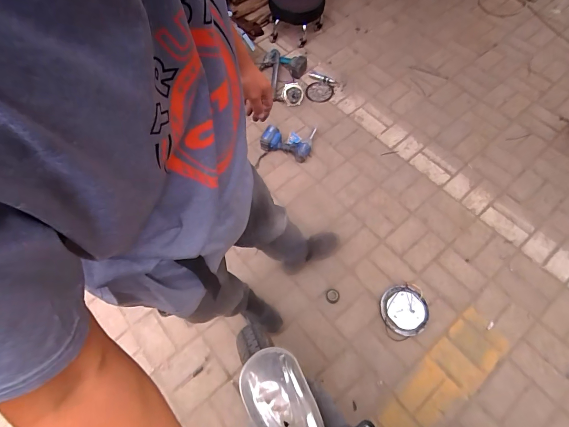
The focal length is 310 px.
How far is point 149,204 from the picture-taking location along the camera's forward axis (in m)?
0.307

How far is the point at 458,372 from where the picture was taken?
1.099 metres

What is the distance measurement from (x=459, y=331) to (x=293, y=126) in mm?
1161

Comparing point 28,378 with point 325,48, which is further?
point 325,48

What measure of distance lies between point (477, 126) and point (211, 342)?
164.2 cm

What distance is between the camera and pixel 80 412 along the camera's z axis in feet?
0.871

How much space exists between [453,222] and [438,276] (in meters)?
0.261

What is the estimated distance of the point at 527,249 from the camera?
4.330 ft

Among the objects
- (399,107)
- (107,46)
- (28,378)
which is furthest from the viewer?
(399,107)

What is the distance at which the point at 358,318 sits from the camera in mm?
1193

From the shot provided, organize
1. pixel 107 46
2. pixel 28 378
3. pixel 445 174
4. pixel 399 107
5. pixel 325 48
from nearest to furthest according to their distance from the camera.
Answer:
1. pixel 107 46
2. pixel 28 378
3. pixel 445 174
4. pixel 399 107
5. pixel 325 48

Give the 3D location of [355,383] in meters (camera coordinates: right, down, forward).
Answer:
(0.251, 0.602, 1.108)

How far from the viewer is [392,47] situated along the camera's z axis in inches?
73.58

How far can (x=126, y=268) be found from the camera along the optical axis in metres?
0.396

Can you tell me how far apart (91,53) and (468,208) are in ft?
5.007

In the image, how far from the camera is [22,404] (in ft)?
0.817

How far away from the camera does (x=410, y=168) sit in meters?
1.430

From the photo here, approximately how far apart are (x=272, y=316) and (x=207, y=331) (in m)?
0.255

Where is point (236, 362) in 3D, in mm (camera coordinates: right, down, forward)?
(-178, 546, 1151)

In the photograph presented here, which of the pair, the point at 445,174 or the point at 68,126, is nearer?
the point at 68,126

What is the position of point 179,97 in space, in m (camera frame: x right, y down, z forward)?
(-0.090, -0.099, 0.268)

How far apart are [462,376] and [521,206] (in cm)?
82.4

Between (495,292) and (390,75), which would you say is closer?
(495,292)
